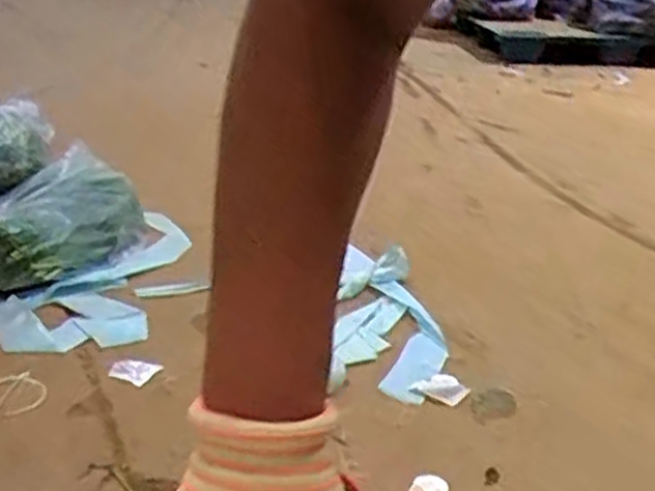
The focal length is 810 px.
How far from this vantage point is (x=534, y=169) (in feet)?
7.26

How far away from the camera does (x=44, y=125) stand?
5.526 feet

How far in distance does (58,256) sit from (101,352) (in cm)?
25.3

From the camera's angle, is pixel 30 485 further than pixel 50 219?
No

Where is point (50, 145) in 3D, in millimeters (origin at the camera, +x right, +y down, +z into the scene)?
(-560, -202, 1622)

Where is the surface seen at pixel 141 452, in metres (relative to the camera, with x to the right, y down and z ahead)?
(-0.245, 0.272, 1.058)

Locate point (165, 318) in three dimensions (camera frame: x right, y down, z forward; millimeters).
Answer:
(-280, 126, 1386)

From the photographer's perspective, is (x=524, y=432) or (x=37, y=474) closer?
(x=37, y=474)

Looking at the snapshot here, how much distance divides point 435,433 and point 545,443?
16.0 centimetres

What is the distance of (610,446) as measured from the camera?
3.860ft

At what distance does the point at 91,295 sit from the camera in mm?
1450

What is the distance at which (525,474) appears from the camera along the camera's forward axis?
1.08m

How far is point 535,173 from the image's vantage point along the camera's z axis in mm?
2207

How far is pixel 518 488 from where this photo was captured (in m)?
1.06

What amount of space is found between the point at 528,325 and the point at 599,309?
0.19 metres

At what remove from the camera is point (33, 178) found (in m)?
1.53

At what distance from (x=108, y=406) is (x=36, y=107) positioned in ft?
2.72

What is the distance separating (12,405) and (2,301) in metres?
0.28

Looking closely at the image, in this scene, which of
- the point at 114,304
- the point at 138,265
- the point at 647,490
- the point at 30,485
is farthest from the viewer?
the point at 138,265

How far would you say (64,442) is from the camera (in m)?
1.07

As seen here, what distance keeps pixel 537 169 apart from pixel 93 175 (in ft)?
3.94

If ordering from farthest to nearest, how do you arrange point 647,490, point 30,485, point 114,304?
point 114,304, point 647,490, point 30,485
